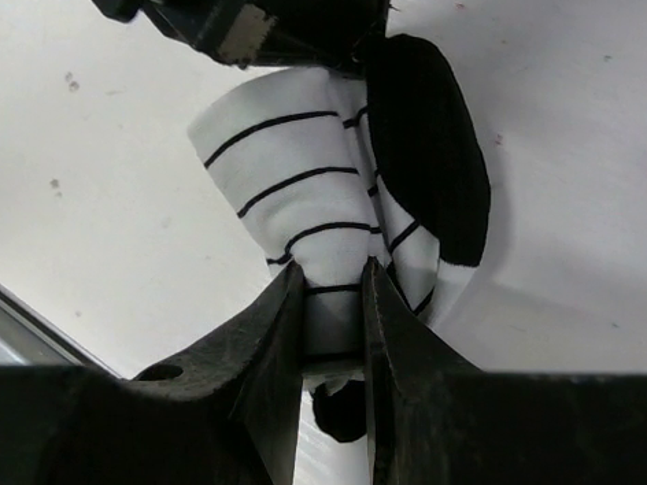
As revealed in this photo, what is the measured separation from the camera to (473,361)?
0.148 m

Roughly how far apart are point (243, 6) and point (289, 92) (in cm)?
6.8

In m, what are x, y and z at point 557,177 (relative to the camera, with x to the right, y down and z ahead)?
(0.064, -0.018, 0.143)

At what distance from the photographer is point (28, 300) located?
21.3cm

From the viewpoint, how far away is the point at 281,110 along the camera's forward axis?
0.135 m

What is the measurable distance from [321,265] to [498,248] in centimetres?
5.1

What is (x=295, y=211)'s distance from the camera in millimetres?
136

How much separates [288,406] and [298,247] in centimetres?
4.3

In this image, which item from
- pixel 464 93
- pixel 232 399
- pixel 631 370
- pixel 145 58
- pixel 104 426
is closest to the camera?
pixel 104 426

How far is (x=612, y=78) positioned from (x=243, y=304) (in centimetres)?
12.8

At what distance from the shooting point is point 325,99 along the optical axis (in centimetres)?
13.9

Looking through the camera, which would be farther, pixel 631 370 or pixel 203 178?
pixel 203 178

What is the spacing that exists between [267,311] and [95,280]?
0.118 m

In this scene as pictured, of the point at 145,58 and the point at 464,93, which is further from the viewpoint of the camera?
the point at 145,58

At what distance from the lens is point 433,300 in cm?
14.5

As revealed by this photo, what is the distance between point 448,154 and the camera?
14.4cm

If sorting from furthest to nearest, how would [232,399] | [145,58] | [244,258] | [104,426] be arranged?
1. [145,58]
2. [244,258]
3. [232,399]
4. [104,426]

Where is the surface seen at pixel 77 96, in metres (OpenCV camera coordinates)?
(-0.096, -0.057, 0.211)

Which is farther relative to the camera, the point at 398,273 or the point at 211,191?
the point at 211,191

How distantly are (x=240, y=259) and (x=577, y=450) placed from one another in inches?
6.06

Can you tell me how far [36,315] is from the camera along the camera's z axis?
211 mm

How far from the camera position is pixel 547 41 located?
0.477 ft

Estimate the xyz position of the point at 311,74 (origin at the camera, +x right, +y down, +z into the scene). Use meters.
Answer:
(-0.003, -0.044, 0.138)
